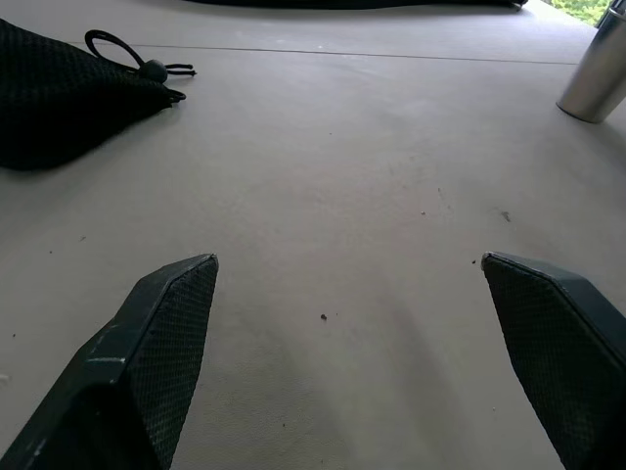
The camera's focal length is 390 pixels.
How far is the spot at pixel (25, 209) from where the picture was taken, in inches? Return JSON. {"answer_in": 5.5}
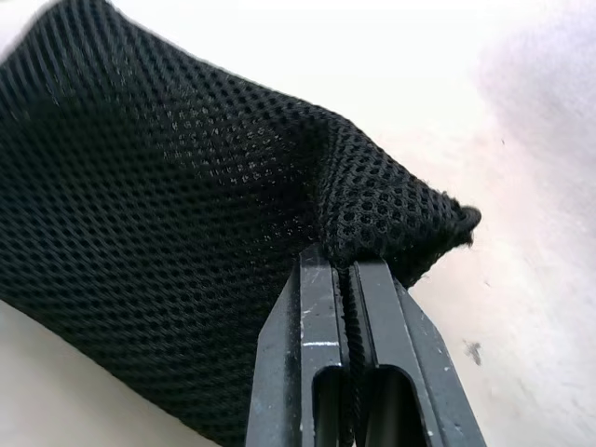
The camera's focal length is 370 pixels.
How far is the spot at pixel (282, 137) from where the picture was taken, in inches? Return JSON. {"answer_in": 4.2}
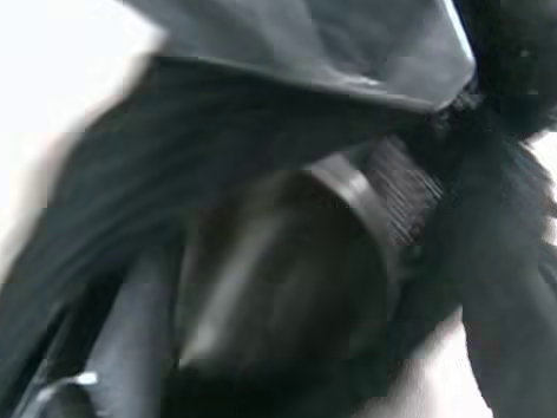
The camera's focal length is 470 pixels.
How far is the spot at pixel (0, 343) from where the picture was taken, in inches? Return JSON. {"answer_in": 2.6}
